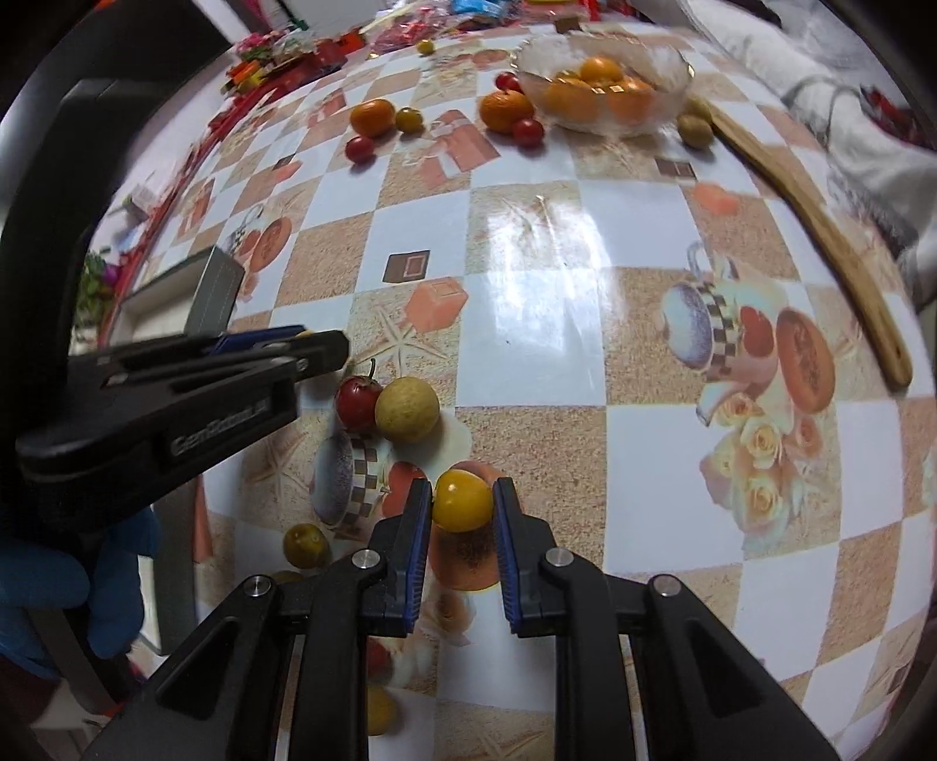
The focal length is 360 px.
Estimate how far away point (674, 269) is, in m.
0.141
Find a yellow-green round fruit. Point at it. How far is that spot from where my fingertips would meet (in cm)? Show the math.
Where the fingertips would meet: at (462, 498), depth: about 12.9 cm
Yellow-green round fruit: at (408, 405), depth: about 13.4 cm
Ahead = object depth - fingertip depth = 13.4 - 12.9 = 0.5 cm
Right of the fingertips: about -2.0 cm
Down from the fingertips: about -3.4 cm
Total distance = sqrt(ahead^2 + right^2 + down^2) = sqrt(0.5^2 + (-2.0)^2 + (-3.4)^2) = 4.0 cm
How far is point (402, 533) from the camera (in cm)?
8.5
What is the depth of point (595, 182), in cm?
16.6
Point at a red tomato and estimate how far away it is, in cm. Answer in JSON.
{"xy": [528, 130], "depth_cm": 17.4}
